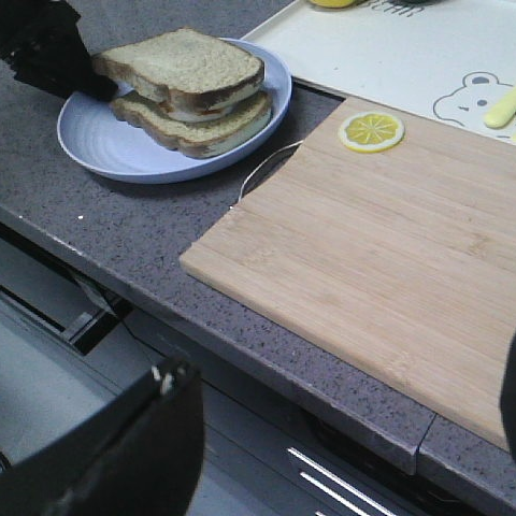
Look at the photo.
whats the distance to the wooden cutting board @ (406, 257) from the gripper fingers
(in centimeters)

26.9

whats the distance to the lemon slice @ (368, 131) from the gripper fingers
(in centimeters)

38.2

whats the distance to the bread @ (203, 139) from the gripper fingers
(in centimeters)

40.3

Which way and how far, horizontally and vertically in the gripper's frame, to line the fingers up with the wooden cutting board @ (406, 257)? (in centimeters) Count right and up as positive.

(4.5, -7.0)

